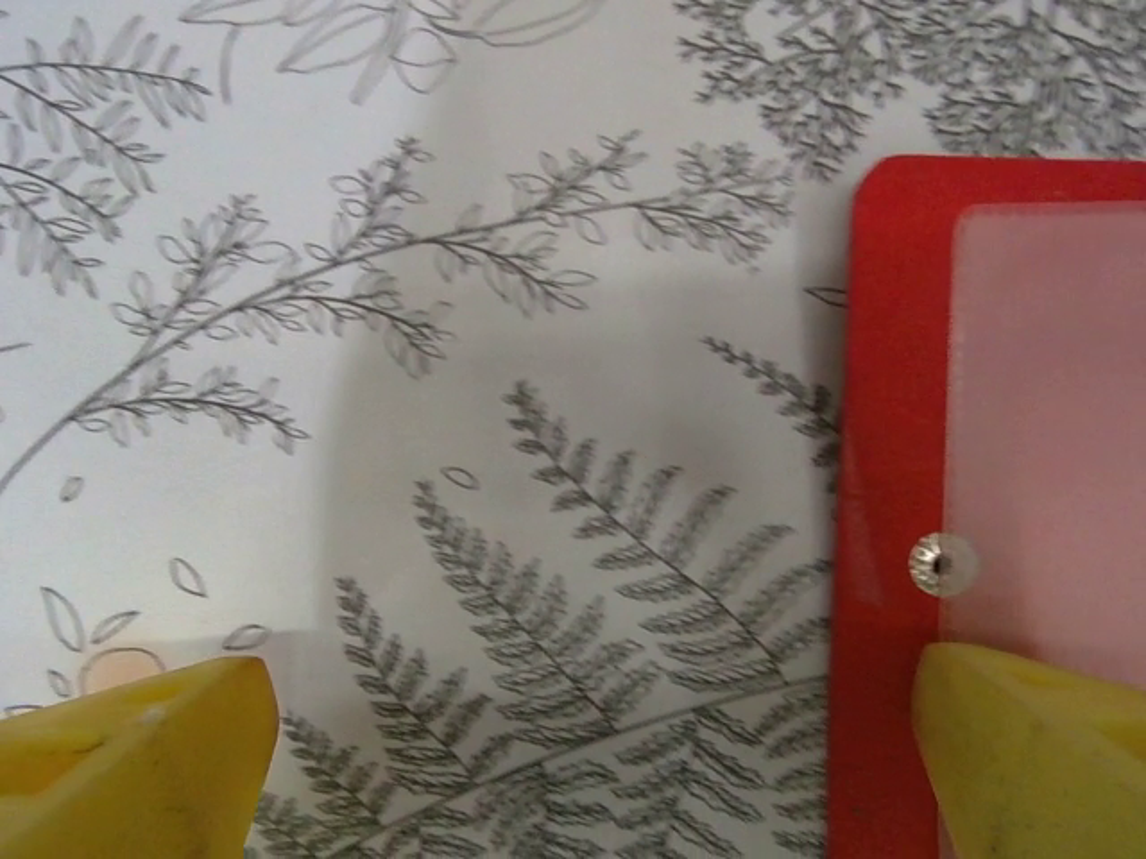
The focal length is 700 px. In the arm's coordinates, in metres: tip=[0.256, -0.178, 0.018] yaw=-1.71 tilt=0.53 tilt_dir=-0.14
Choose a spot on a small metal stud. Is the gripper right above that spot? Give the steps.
Small metal stud: pixel (940, 562)
Spot straight below the gripper: (592, 675)
Offset right in the picture ~ 0.046 m
Offset up in the picture ~ 0.016 m
Picture right, in the arm's axes = (cos(yaw), sin(yaw)) = (cos(-1.71), sin(-1.71)) = (-0.139, -0.990)
Picture up, in the arm's axes = (-sin(yaw), cos(yaw)) = (0.990, -0.139)
Move = offset right * picture right + offset up * picture up = 0.046 * (-0.139, -0.990) + 0.016 * (0.990, -0.139) = (0.009, -0.048) m
New position = tip + move = (0.256, -0.178) + (0.009, -0.048) = (0.265, -0.226) m
Length of the move = sqrt(0.009**2 + (-0.048)**2) = 0.049 m
Lined up (within 0.02 m)? 0.049 >= 0.02, so no
